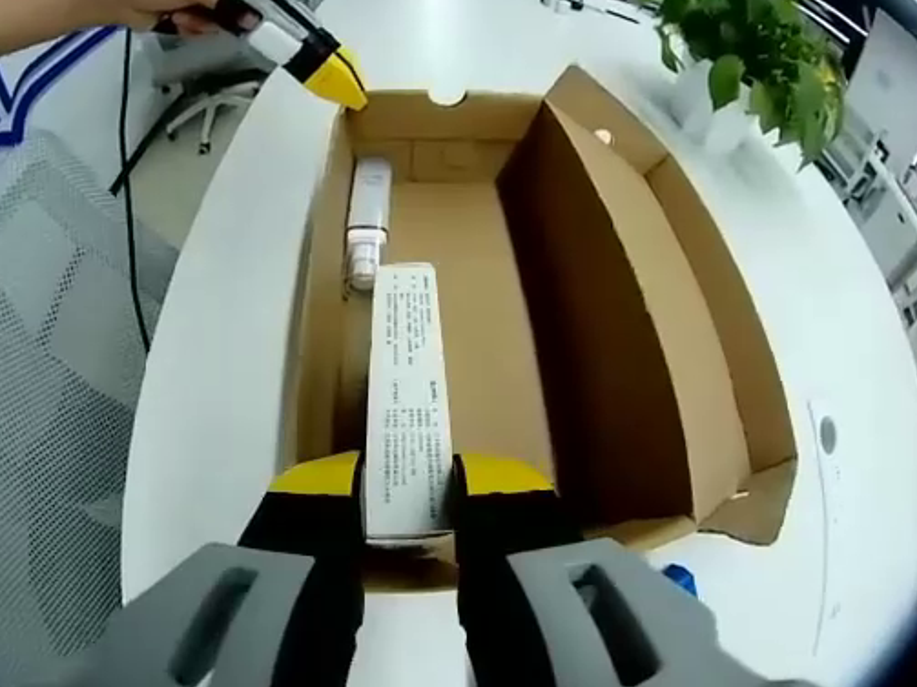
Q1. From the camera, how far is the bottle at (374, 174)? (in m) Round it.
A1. Approx. 0.29 metres.

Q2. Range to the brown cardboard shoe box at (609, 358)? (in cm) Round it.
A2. Approx. 18 centimetres.

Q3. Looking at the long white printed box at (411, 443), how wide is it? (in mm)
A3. Approx. 26 millimetres.

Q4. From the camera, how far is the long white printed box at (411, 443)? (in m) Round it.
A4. Approx. 0.11 metres.

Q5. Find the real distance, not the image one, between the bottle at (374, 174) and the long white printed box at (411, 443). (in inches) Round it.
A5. Approx. 9 inches.

